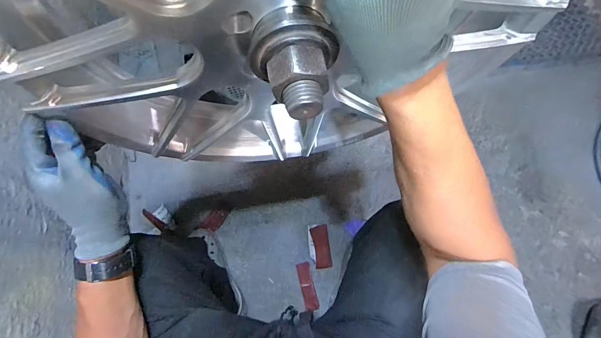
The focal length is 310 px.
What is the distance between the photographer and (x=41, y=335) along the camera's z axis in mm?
562

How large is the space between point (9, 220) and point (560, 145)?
1.36 metres

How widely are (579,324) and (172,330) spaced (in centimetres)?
95.6

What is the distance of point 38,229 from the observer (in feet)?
1.96

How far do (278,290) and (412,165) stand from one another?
0.69m

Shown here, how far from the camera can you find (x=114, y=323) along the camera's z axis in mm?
366

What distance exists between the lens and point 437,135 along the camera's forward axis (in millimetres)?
249

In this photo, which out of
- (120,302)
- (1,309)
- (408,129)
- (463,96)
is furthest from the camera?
(463,96)

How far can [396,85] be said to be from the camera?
0.21 m

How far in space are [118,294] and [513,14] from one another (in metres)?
0.55

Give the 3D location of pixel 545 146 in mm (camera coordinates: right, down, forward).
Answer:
(748, -70, 958)

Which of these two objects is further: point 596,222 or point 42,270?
point 596,222

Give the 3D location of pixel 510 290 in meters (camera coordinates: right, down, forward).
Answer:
(0.181, 0.105, 0.271)

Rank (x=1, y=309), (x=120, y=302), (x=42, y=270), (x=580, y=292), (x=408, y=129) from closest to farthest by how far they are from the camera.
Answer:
1. (x=408, y=129)
2. (x=120, y=302)
3. (x=1, y=309)
4. (x=42, y=270)
5. (x=580, y=292)

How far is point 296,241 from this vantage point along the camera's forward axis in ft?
2.95

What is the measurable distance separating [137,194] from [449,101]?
0.94m

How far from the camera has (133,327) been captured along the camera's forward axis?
0.39 m

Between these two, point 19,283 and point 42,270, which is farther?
point 42,270

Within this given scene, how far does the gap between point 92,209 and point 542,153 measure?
113.2 cm

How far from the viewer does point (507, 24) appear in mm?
355

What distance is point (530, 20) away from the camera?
0.33 m

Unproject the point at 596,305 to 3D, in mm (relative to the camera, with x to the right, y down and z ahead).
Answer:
(746, 346, 793)

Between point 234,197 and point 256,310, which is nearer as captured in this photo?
point 256,310
